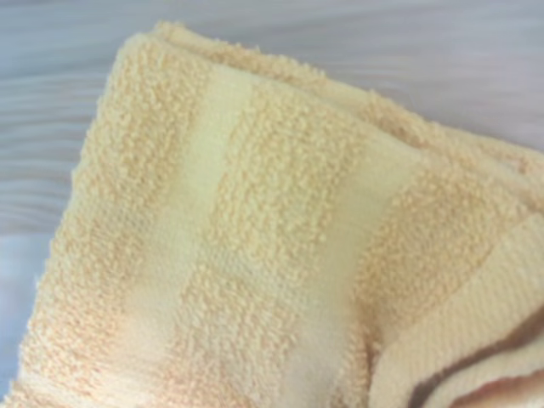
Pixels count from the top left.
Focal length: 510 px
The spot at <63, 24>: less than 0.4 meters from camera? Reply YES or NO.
YES
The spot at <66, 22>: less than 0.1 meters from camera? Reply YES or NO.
NO
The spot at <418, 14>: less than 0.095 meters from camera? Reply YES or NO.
NO
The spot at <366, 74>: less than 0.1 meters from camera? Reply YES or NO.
NO
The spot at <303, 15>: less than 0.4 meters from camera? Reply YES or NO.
YES
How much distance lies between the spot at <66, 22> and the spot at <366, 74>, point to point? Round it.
Roughly 11 centimeters.
